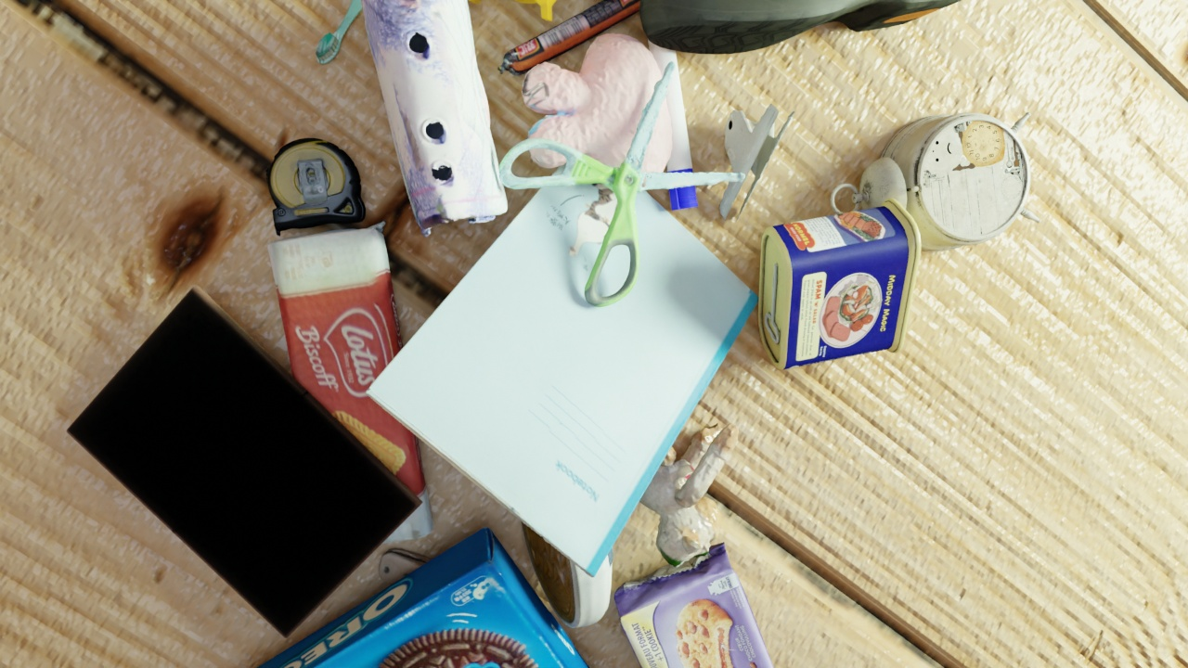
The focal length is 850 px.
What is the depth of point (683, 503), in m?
0.57
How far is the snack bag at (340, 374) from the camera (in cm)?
59.8
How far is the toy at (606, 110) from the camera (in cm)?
58.8
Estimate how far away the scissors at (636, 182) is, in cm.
56.3
